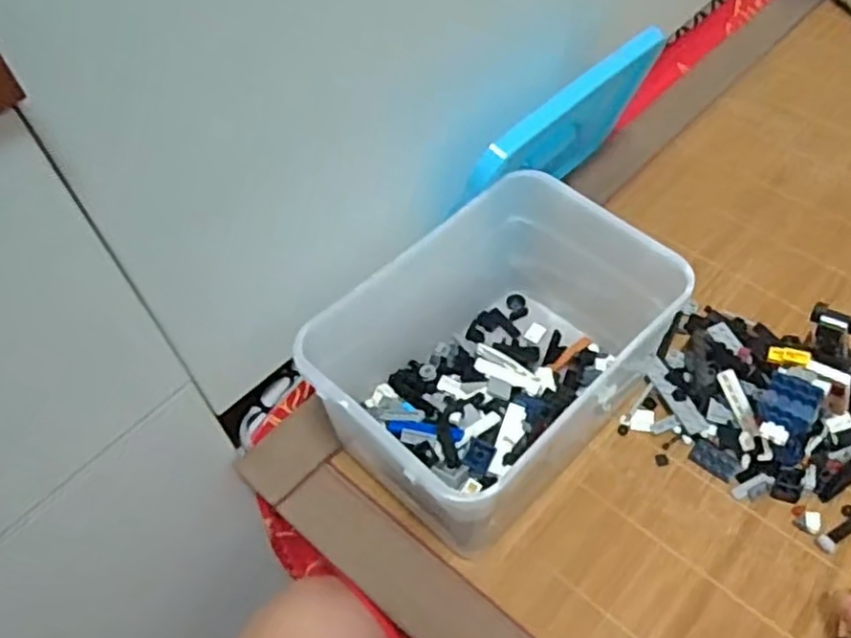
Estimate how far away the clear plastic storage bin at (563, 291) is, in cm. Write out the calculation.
Edges: (612, 214), (368, 471)
Physical span ~ 22.9 cm
Span in the image = sqrt((612 - 368)**2 + (471 - 214)**2) = 354 px
Focal length ~ 720 px
Distance = focal length * physical span / span in the image = 720 * 22.9 / 354 = 46.6 cm
